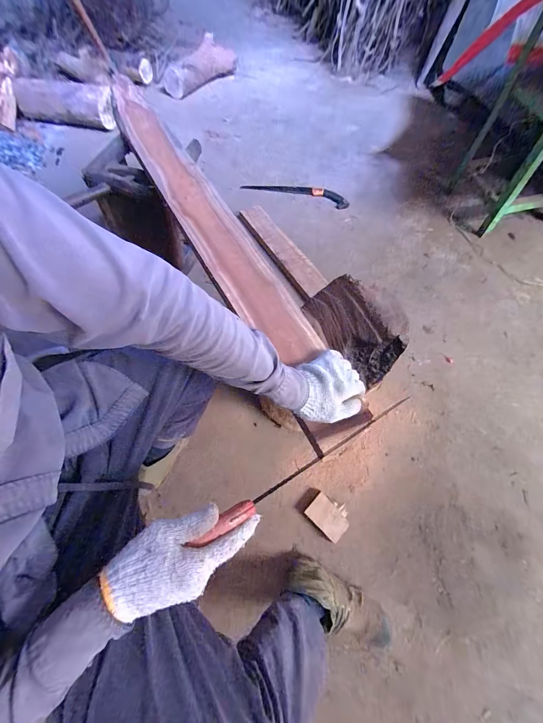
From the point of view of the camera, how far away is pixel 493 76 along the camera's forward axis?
1419mm

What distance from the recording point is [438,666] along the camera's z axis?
68.9cm

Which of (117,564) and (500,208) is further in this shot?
(500,208)

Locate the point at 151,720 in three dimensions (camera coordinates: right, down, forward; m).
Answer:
(-0.128, 0.383, 0.300)

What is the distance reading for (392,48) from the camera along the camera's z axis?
1911 millimetres

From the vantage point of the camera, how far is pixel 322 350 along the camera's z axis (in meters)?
0.552

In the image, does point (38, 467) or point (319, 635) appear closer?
point (38, 467)

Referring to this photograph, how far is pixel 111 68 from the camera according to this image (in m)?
1.705

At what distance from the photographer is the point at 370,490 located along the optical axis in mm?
837

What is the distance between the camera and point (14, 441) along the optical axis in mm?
286

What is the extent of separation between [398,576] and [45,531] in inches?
32.83

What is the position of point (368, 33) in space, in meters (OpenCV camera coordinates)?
(0.602, -2.037, 1.747)

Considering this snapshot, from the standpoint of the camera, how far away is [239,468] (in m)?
0.864

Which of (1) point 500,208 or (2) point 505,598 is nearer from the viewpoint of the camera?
(2) point 505,598

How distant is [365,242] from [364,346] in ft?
2.847

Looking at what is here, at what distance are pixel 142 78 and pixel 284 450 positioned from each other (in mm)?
2278

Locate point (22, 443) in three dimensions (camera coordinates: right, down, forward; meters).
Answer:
(-0.257, 0.085, 0.291)

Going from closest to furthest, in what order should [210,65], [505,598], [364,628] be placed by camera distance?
[364,628] → [505,598] → [210,65]

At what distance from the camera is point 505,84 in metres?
1.303

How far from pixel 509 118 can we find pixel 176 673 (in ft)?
6.867

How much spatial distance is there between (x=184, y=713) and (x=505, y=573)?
0.892 m

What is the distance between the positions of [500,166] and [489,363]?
3.167ft

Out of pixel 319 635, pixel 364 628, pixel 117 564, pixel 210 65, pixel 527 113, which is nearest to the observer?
pixel 117 564
